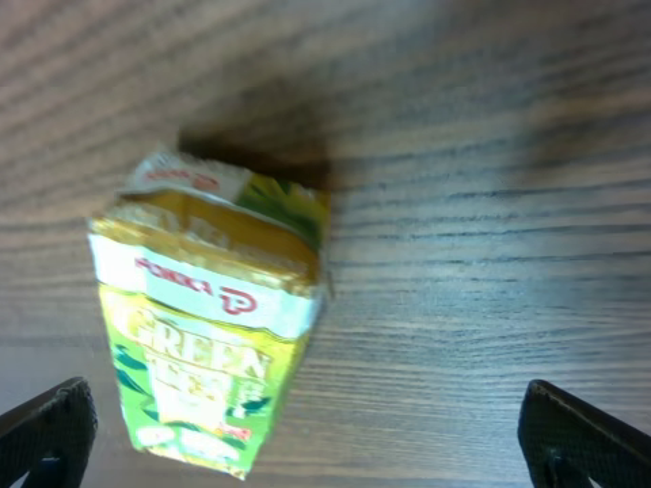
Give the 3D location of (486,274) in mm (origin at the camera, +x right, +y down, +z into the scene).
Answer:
(48, 9, 134)

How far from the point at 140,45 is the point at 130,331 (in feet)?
0.259

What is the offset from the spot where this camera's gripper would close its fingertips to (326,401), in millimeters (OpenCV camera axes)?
(5, 35, 99)

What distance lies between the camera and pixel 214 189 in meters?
0.105

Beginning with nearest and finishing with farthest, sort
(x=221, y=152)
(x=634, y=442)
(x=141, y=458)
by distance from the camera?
(x=634, y=442)
(x=221, y=152)
(x=141, y=458)

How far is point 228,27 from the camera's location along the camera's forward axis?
0.110 metres

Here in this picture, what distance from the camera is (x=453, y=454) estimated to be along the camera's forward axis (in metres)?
0.193

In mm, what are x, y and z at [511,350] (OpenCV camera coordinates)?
(62, 35, 149)

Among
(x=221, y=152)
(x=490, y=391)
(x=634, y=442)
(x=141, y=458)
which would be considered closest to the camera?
(x=634, y=442)

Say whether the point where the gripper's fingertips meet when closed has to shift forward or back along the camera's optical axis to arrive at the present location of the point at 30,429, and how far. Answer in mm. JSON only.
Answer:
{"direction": "back", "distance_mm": 23}

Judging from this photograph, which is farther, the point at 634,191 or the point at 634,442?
the point at 634,191

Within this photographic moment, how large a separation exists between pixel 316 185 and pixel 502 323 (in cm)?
7.4

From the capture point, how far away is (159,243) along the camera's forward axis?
0.319 ft

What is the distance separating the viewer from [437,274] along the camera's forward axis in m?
0.139

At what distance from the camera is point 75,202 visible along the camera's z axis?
160mm

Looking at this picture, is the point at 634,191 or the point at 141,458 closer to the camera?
the point at 634,191

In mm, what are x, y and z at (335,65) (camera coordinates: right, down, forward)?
(2, -44, 109)

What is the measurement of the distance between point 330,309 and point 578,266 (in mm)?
79

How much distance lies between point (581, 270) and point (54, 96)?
0.547 feet

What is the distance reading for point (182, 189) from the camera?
103 mm

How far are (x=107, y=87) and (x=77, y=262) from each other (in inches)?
3.36

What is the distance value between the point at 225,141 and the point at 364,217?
1.85 inches

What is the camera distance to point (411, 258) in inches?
5.41

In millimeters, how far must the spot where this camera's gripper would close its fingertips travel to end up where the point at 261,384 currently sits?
31

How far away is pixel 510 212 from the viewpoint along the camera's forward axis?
0.121 m

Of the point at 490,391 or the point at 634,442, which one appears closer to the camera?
the point at 634,442

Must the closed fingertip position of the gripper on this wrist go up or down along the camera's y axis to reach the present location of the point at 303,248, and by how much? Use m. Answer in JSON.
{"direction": "up", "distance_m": 0.033}
